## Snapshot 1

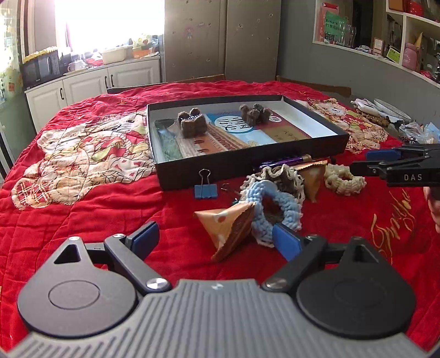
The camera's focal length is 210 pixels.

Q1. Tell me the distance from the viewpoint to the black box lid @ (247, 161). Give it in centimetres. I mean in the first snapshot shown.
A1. 25.1

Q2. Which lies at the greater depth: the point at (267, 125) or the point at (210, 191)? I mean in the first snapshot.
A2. point at (267, 125)

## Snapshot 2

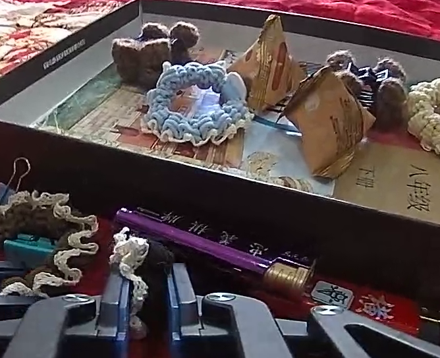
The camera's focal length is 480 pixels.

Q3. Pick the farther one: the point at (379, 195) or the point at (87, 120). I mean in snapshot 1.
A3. point at (87, 120)

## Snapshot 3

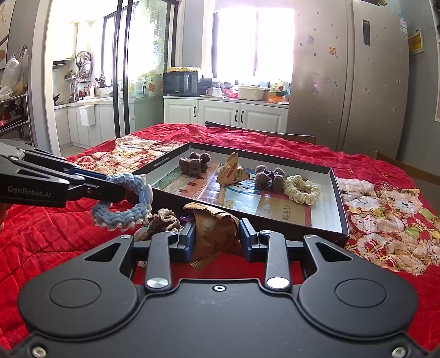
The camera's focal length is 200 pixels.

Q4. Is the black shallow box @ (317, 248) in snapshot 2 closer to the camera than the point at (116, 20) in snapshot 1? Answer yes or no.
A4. yes

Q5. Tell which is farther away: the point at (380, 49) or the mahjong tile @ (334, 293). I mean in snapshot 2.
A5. point at (380, 49)

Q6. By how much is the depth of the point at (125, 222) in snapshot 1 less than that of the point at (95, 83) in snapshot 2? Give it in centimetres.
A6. 13.6

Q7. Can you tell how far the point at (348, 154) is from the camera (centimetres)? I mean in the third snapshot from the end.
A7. 32.2

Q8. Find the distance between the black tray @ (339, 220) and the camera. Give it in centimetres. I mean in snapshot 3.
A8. 23.6

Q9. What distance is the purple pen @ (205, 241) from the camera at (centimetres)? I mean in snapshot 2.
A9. 18.3

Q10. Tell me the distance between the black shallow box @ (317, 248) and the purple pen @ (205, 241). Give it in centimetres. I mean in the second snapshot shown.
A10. 4.4

